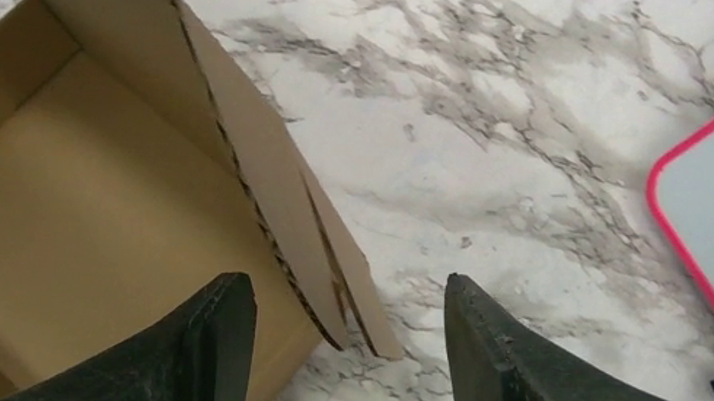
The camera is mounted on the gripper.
Q: Say someone nudges the cardboard at (x=85, y=177) straight away from the middle of the picture. Would it slide right or left?
[A] left [B] right
A: A
Q: With pixel columns counted from the left edge, is the cardboard at (x=85, y=177)'s column minus the centre column negative or positive?
[A] positive [B] negative
A: B
